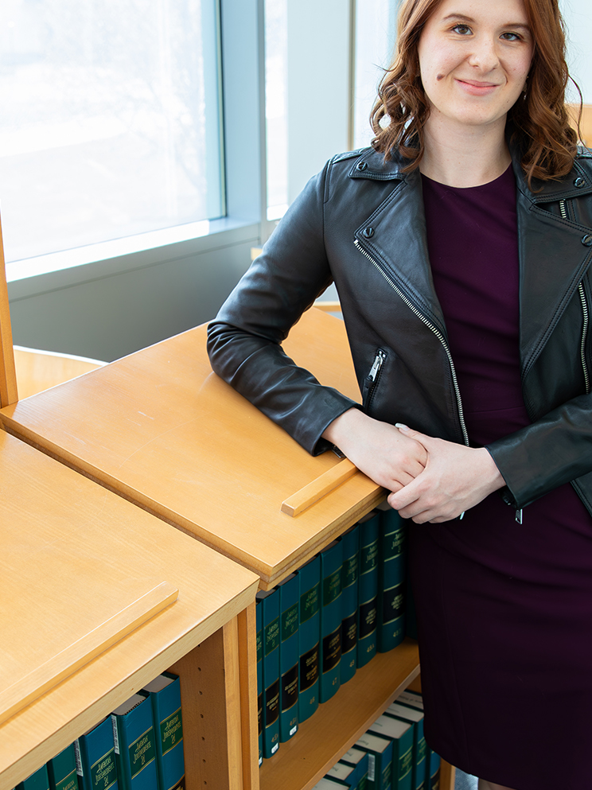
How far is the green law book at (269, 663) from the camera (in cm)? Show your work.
Opposite edges: (268, 593), (268, 757)
Actual size ≈ 24.6 cm
Apparent size = 757 - 593 = 164 px
Focal length ≈ 990 px
Depth = focal length * actual size / apparent size = 990 * 24.6 / 164 = 148.5 cm
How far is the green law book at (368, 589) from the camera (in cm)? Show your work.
Opposite edges: (369, 515), (367, 663)
Actual size ≈ 25.6 cm
Apparent size = sqrt((369 - 367)^2 + (663 - 515)^2) = 148 px
Depth = focal length * actual size / apparent size = 990 * 25.6 / 148 = 171.2 cm
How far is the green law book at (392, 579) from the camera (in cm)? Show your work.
Opposite edges: (392, 508), (391, 650)
Actual size ≈ 25.5 cm
Apparent size = sqrt((392 - 391)^2 + (650 - 508)^2) = 142 px
Depth = focal length * actual size / apparent size = 990 * 25.5 / 142 = 177.8 cm
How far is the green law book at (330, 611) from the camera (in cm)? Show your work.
Opposite edges: (332, 544), (331, 697)
Actual size ≈ 25.1 cm
Apparent size = sqrt((332 - 331)^2 + (697 - 544)^2) = 153 px
Depth = focal length * actual size / apparent size = 990 * 25.1 / 153 = 162.4 cm
